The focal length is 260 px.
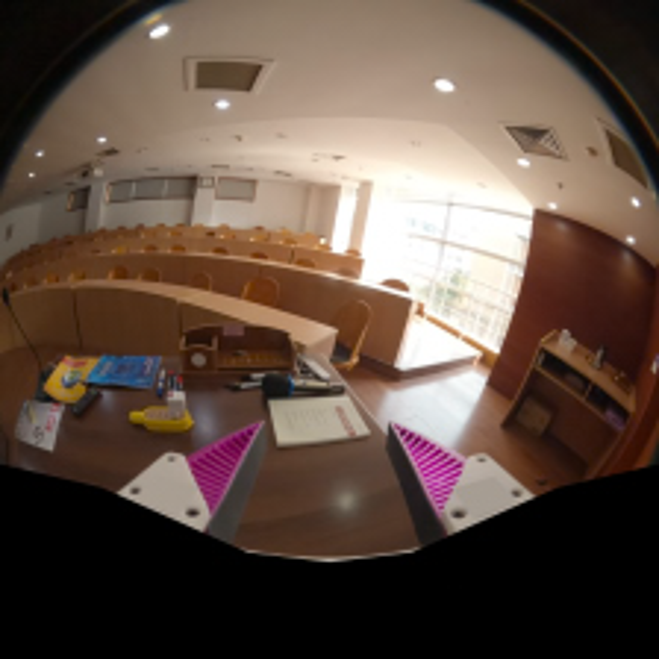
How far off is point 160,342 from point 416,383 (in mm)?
2798

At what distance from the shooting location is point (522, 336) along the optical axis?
2547 millimetres

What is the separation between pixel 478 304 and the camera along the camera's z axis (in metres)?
3.960

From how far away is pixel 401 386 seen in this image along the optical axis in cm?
277.0

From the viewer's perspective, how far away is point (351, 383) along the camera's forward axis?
2683mm

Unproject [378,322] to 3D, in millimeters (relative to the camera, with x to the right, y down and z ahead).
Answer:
(537, -72, 2838)

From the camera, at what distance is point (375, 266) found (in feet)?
19.734

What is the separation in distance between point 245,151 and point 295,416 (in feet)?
13.486

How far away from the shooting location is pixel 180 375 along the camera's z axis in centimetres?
75.2

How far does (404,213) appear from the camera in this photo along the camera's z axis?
5.291 metres

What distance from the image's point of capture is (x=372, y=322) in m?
2.872

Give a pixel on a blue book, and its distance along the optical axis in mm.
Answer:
(125, 372), 668 mm

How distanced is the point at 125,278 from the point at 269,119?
8.778 feet

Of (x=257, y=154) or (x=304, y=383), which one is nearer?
(x=304, y=383)

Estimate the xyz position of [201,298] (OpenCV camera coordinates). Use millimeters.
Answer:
(-1096, -256, 2001)

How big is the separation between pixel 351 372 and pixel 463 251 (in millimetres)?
3169

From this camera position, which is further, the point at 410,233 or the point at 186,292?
the point at 410,233

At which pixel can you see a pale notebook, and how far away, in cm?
(316,419), 69.3 cm

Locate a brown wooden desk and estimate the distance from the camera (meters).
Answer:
(325, 507), 0.437 meters

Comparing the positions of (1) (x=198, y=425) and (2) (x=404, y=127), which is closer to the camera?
(1) (x=198, y=425)

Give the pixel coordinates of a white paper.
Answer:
(39,428)

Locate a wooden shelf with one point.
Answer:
(572, 392)
